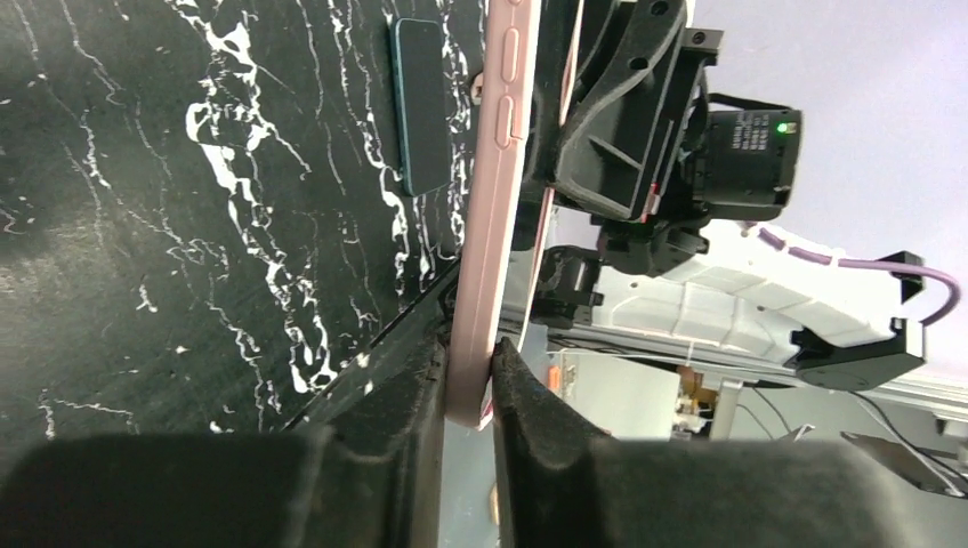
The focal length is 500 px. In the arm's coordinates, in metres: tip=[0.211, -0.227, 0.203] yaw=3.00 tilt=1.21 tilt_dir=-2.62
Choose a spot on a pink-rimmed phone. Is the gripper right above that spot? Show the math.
Pink-rimmed phone: pixel (482, 246)
Spot straight below the gripper: (106, 270)
Error right in the image ≈ -0.018 m (measured parallel to the ground, though from here the point appears right of the landing spot)
Error up in the image ≈ 0.032 m
Image right, in the arm's axes = (cos(yaw), sin(yaw)) = (cos(3.00), sin(3.00)) = (-0.990, 0.141)
Image up, in the arm's axes = (-sin(yaw), cos(yaw)) = (-0.141, -0.990)
Move = error right × image right + error up × image up = -0.018 × (-0.990, 0.141) + 0.032 × (-0.141, -0.990) = (0.013, -0.034) m
Goal = tip + move = (0.211, -0.227) + (0.013, -0.034) = (0.224, -0.261) m
Length of the move = √(0.013² + (-0.034)²) = 0.036 m
Lined up (within 0.02 m)? 0.036 ≥ 0.02, so no
